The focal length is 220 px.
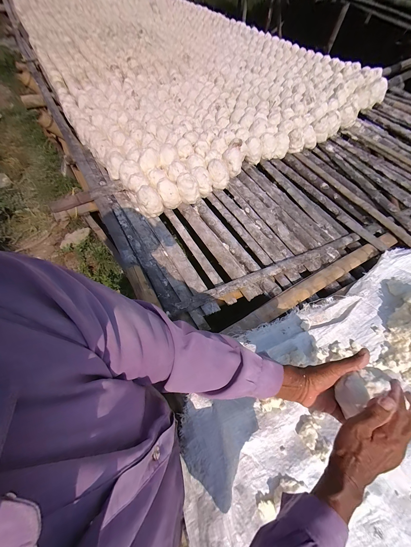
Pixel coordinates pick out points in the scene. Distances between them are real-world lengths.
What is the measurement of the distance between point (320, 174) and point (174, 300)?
85.0 cm

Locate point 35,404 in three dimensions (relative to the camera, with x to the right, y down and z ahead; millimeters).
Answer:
(-104, 80, 134)

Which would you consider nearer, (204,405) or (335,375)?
(335,375)

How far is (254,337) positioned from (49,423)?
504 mm

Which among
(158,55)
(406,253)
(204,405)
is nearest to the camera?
(204,405)

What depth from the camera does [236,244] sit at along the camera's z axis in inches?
29.61

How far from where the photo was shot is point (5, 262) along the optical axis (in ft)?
0.453

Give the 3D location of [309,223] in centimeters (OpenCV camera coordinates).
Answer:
(39.3, -19.0, 83.1)

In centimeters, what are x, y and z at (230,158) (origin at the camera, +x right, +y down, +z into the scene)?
(10.3, -46.6, 88.3)

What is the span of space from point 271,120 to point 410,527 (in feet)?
4.407

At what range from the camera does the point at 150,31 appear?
1806 millimetres

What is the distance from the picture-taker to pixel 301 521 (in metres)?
0.270

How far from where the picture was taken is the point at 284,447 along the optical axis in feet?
1.548

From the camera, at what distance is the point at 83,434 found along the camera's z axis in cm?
15.7

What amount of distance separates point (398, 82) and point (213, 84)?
3.660 ft

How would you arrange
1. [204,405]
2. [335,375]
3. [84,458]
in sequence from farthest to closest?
[204,405] → [335,375] → [84,458]

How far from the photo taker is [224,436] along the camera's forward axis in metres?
0.442

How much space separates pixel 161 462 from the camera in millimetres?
236

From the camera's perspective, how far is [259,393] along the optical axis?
0.358 m

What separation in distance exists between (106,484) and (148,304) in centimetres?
20.0

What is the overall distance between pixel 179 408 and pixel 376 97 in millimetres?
1746

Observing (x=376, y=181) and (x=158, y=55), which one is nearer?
(x=376, y=181)

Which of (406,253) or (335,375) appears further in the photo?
(406,253)
